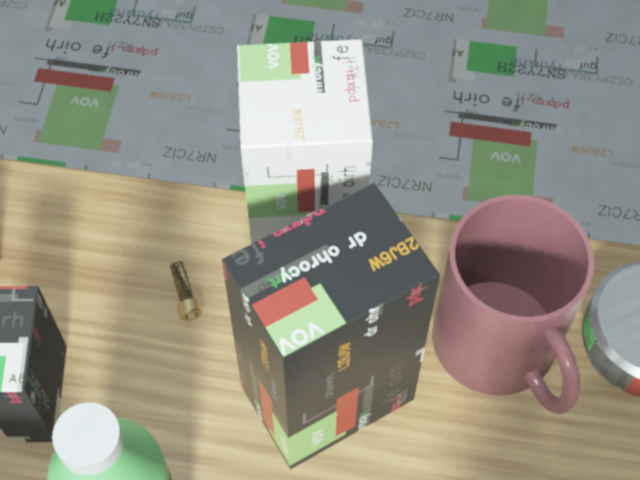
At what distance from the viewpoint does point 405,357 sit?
641 mm

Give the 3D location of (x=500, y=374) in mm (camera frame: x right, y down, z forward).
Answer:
(110, 82, 690)

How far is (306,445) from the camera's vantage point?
0.674 m

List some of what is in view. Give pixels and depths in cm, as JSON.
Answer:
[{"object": "mug", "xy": [515, 278], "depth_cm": 74.4}]

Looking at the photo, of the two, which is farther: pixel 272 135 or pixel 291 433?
pixel 291 433

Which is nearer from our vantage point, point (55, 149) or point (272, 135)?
point (272, 135)

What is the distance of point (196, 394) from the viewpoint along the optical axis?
0.720 metres

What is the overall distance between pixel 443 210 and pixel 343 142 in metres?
1.073

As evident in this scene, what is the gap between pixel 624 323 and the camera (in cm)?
70.7

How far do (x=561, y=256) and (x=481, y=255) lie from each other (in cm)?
5.4

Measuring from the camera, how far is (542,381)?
0.693 m

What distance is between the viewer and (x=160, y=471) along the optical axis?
1.835ft

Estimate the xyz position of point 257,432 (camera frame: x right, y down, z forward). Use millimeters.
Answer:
(-39, 120, 708)

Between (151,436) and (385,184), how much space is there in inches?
44.02

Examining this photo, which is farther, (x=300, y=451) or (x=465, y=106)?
(x=465, y=106)

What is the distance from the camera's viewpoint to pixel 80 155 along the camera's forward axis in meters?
1.681

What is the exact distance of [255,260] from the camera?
569mm

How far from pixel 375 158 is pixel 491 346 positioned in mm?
1037
